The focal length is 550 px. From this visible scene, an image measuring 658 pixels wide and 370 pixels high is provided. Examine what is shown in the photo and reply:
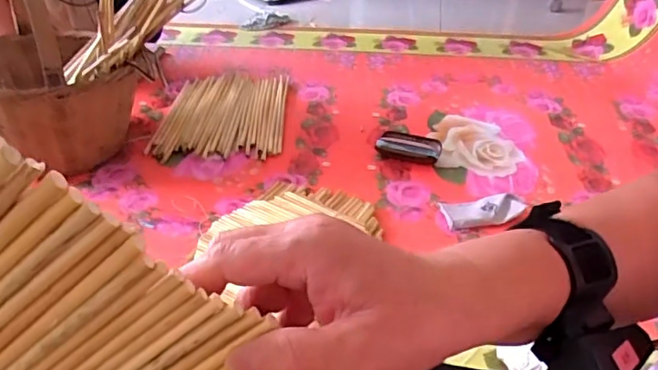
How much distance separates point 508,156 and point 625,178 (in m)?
0.272

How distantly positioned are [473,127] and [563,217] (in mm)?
1239

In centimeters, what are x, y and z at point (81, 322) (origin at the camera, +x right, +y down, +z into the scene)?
(-10.0, 5.6, 22.2)

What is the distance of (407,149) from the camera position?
4.360ft

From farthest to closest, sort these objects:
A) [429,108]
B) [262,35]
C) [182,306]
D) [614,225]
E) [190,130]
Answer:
[262,35] > [429,108] > [190,130] > [614,225] > [182,306]

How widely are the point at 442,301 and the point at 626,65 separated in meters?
1.829

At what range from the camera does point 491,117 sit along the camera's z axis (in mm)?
1555

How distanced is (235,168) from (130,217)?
0.263 meters

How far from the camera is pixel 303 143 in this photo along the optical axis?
1.401 m

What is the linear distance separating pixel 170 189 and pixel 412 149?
57.6 centimetres

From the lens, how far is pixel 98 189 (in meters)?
1.247

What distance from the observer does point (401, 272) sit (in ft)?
0.773

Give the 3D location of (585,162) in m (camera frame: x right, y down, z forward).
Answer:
(0.644, -0.058, 1.376)

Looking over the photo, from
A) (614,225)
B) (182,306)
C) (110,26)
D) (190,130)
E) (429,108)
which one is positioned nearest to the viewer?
(182,306)

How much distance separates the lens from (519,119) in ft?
5.077

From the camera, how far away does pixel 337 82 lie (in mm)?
1715

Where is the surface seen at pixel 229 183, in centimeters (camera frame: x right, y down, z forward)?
(-23.0, -0.3, 126.4)

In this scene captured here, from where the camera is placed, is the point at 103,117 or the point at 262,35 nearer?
the point at 103,117

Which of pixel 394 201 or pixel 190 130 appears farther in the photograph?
pixel 190 130

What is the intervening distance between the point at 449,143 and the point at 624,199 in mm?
1124

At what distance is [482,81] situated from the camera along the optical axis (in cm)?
171.2

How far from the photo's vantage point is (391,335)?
22.0 centimetres

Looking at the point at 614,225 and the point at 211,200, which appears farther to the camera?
the point at 211,200
